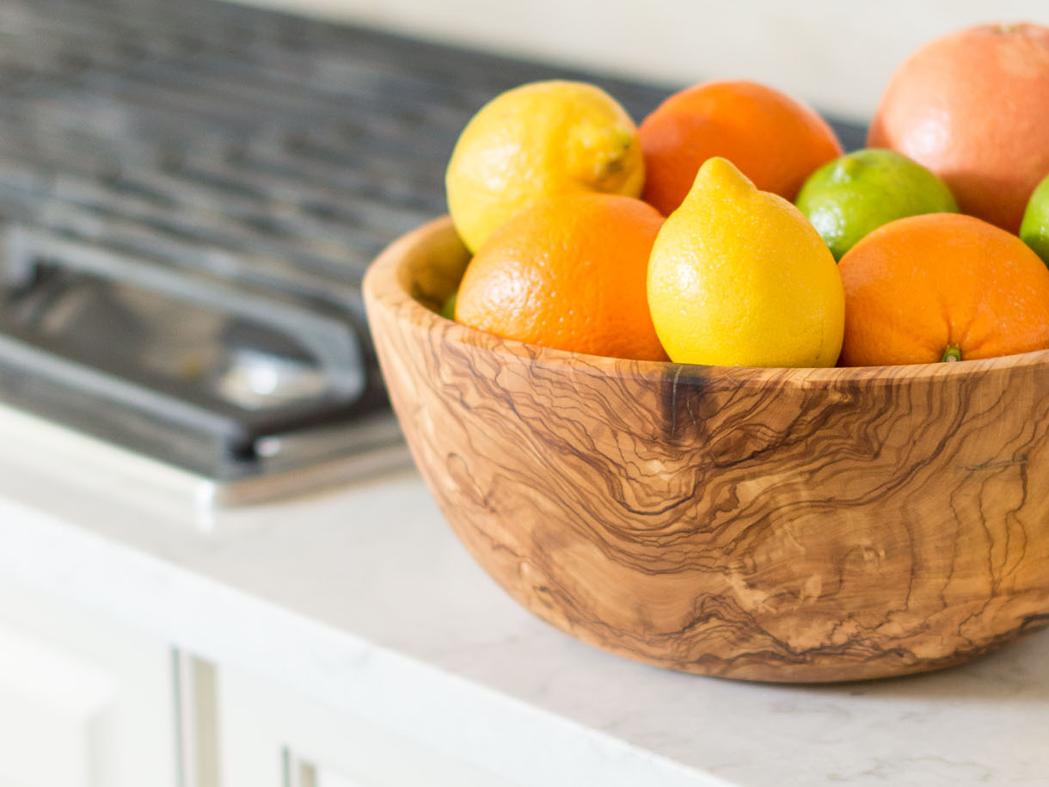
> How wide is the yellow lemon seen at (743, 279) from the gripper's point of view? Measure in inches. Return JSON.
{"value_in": 2.6}
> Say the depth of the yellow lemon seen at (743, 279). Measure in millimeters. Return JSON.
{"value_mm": 880}
